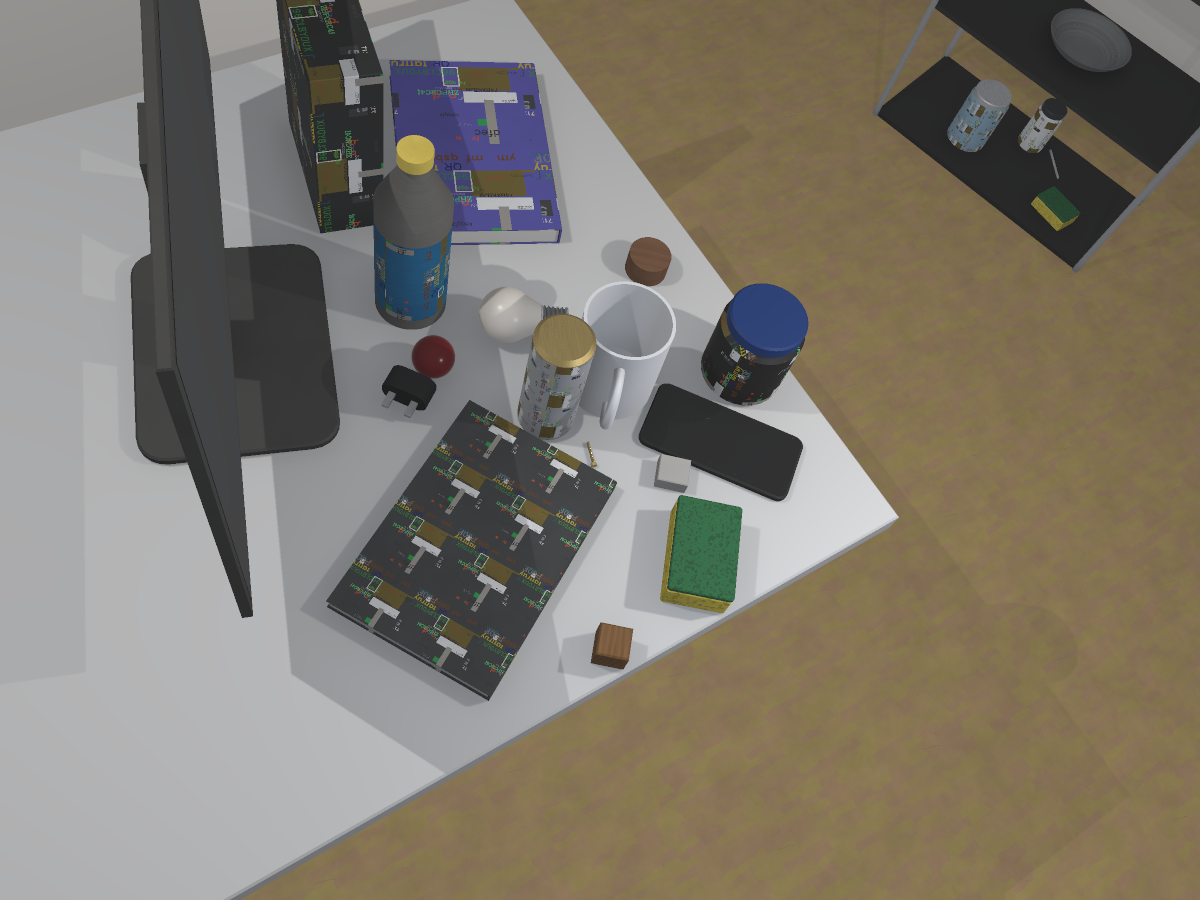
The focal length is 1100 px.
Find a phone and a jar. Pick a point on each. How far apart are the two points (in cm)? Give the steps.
Phone: pixel (721, 441), depth ~ 103.4 cm
Jar: pixel (754, 344), depth ~ 97.9 cm
Gap across the image ~ 8.9 cm
Depth gap = 103.4 - 97.9 = 5.5 cm
Distance = sqrt(gap across the image**2 + depth gap**2) = sqrt(8.9**2 + 5.5**2) = 10.5 cm
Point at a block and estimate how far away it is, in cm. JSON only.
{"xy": [672, 473], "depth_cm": 99.9}
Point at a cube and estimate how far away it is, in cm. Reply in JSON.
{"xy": [612, 646], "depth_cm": 90.2}
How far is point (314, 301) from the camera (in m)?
1.027
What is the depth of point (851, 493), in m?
1.041
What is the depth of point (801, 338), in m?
0.990
